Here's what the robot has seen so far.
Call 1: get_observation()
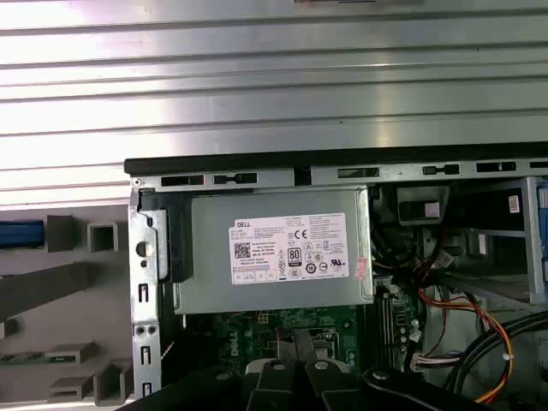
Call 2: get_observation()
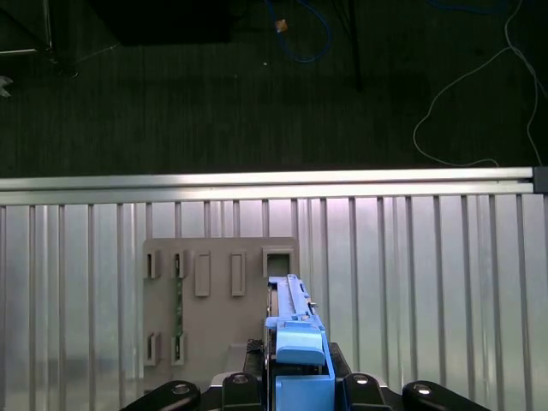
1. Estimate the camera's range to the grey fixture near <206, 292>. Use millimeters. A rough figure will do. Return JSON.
{"result_mm": 440}
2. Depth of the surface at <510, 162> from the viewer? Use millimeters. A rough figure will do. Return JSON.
{"result_mm": 1325}
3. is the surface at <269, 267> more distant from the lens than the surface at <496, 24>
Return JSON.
{"result": false}
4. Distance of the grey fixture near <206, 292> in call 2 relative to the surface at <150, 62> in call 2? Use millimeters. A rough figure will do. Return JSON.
{"result_mm": 1147}
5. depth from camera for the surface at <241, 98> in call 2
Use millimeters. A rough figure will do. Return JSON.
{"result_mm": 1292}
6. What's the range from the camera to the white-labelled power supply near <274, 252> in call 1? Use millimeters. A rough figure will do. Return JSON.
{"result_mm": 222}
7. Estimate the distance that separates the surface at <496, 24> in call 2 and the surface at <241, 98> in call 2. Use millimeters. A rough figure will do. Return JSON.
{"result_mm": 1073}
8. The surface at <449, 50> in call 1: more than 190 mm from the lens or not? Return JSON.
{"result": true}
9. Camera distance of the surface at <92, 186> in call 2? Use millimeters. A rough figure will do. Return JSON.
{"result_mm": 457}
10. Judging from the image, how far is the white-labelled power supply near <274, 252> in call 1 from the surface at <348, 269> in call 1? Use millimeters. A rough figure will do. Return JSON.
{"result_mm": 50}
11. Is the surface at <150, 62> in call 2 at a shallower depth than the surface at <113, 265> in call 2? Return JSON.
{"result": false}
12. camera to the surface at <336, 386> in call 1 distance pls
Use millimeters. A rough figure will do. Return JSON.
{"result_mm": 97}
